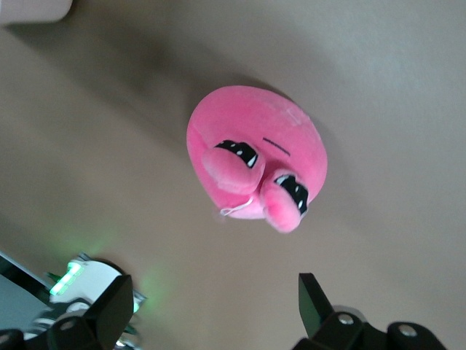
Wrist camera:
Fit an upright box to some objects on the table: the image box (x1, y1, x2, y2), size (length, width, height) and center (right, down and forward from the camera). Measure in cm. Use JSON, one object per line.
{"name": "pink plush toy", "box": [187, 86, 327, 233], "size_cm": [14.8, 13.9, 19.2], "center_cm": [2.2, -3.1, 32.8]}

